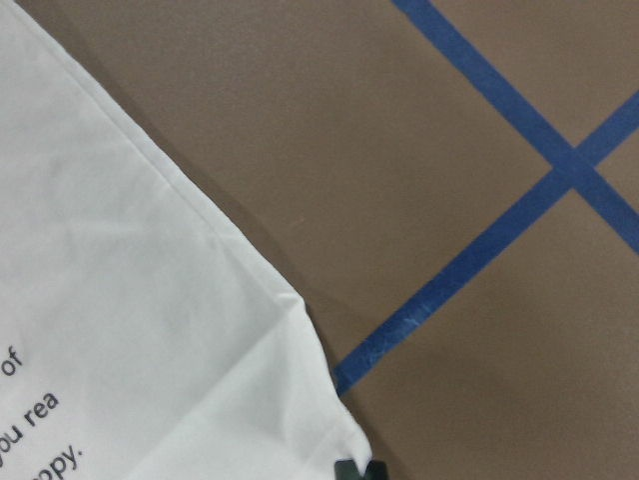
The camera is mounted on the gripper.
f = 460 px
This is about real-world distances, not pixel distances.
Q: What's the length of the vector from the spot at (596, 29) to the spot at (455, 440)? Roughly is fine.
A: 6 in
Q: Distance of the spot at (596, 29) from the lens? Roughly is fine.
A: Roughly 7 in from the viewpoint.
Q: How far into the scene is the spot at (61, 216), counting from the camera? Roughly is fine.
A: Roughly 8 in from the viewpoint.
Q: Tell me the distance from the camera to the spot at (455, 440). Roughly is fine.
A: Roughly 7 in.
Q: the depth at the spot at (217, 100)? Roughly is fine.
A: Around 7 in.
Q: Need depth of the spot at (187, 436) from the camera. Roughly is fine.
A: The depth is 7 in.
Q: Depth of the spot at (348, 291) from the viewer? Roughly is fine.
A: Roughly 7 in.
